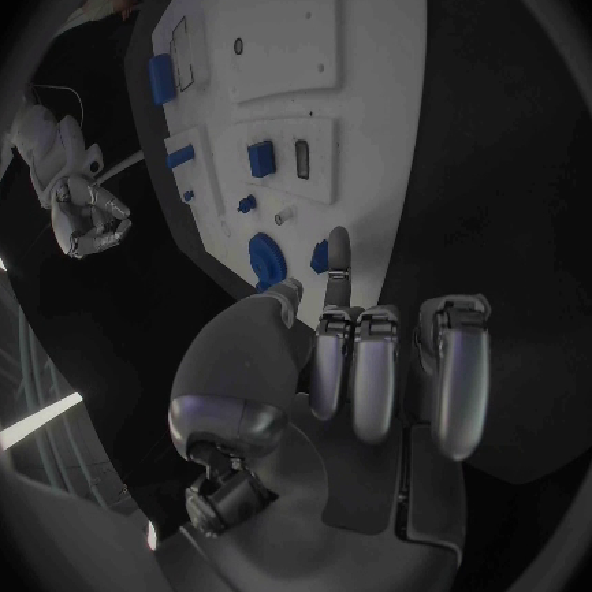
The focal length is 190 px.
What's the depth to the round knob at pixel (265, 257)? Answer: 22.0 cm
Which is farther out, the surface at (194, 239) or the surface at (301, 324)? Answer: The surface at (194, 239)
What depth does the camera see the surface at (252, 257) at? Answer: 23.5 cm
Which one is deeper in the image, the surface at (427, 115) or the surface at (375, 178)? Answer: The surface at (375, 178)
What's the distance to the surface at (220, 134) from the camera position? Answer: 17.5 cm
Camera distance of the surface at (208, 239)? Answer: 35.7 cm
